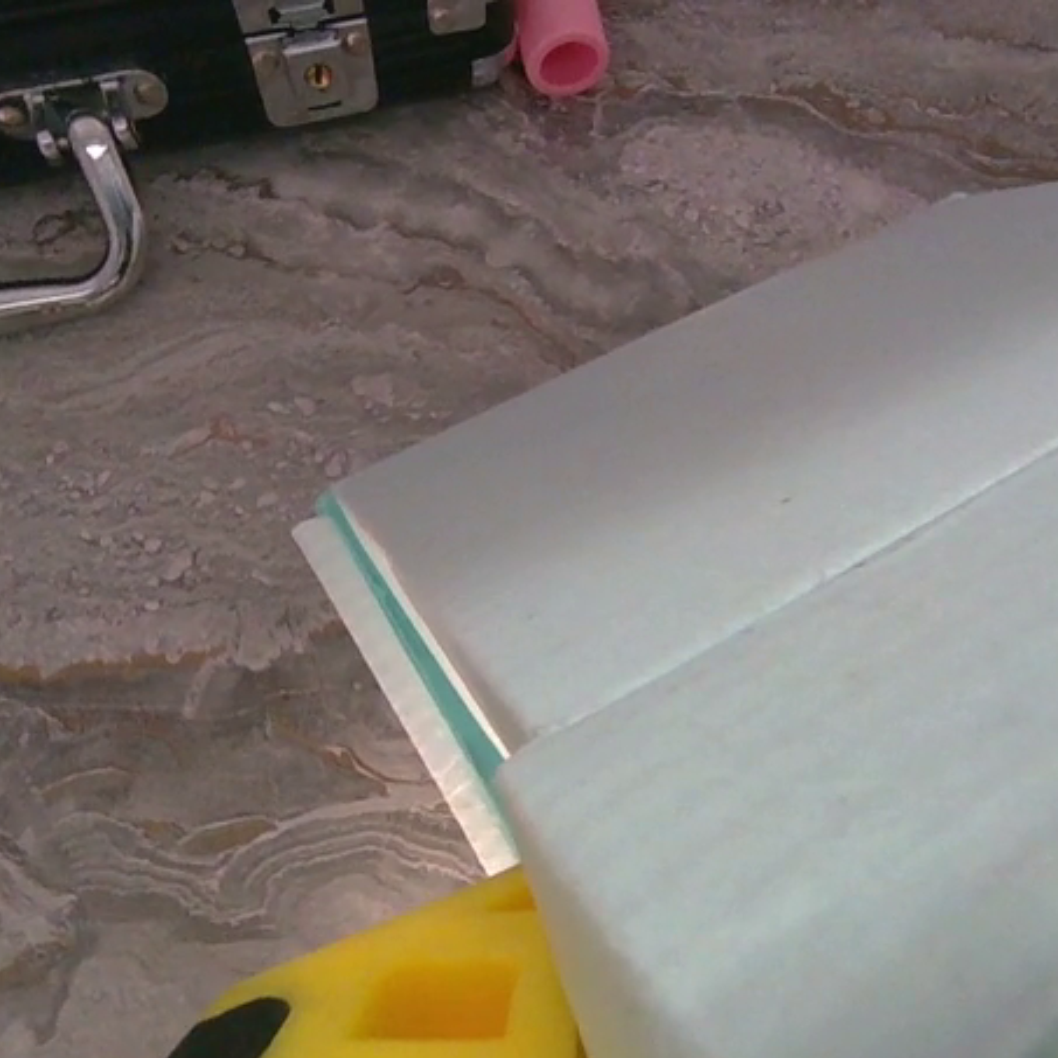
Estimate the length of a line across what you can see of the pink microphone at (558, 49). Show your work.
True size ~ 2.3 cm
Opposite edges: (519, 49), (608, 49)
Apparent size = 608 - 519 = 89 px
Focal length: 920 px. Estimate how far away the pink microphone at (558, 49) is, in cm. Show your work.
Depth = focal length * true size / apparent size = 920 * 2.3 / 89 = 23.8 cm
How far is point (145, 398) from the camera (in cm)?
20.2
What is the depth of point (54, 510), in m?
0.191
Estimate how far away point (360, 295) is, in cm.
21.6
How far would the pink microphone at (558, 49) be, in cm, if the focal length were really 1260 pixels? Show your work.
Depth = focal length * true size / apparent size = 1260 * 2.3 / 89 = 32.6 cm
